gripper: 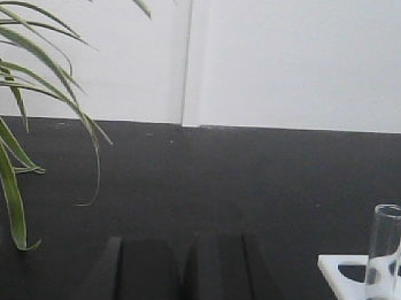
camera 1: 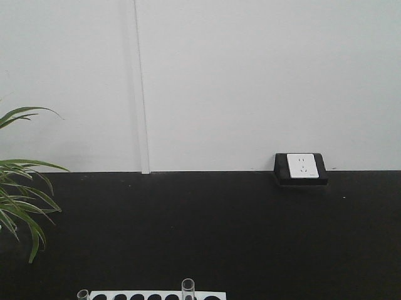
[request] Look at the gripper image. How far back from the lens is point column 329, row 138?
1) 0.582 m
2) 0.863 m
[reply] 2
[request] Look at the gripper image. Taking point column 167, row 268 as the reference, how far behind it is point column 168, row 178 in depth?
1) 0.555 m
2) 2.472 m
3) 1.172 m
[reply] 1
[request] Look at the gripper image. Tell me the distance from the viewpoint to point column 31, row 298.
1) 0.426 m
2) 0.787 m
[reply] 1
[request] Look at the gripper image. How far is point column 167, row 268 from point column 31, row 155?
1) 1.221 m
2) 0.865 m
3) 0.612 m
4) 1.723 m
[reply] 3
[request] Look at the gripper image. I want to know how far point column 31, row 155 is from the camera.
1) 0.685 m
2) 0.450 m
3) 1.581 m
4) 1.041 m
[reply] 1
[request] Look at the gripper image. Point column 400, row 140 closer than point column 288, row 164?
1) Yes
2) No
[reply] 2
